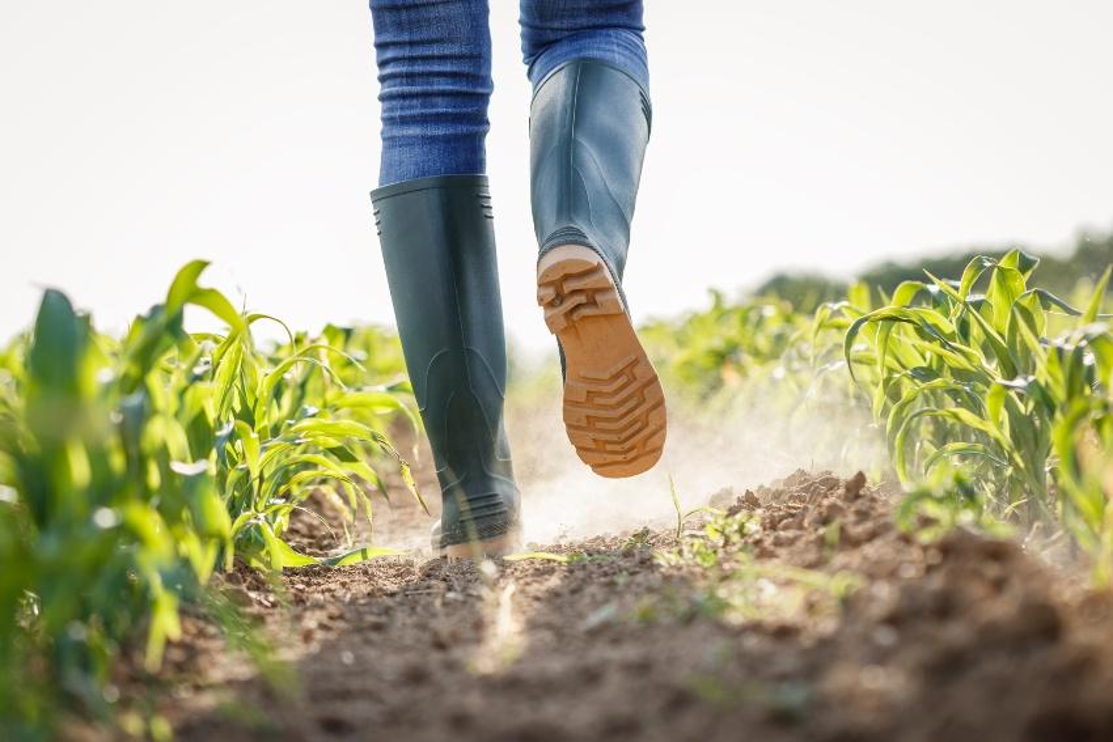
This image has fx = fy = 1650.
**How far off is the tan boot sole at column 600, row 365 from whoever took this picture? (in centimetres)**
Approximately 161 cm.

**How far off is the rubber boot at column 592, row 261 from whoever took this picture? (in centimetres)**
Approximately 156 cm.

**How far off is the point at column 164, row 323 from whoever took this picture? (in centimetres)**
Approximately 125 cm.

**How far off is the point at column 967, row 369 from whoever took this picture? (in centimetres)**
Approximately 152 cm.

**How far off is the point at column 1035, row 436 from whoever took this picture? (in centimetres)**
Approximately 144 cm.

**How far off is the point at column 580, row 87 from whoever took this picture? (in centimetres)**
Approximately 169 cm.

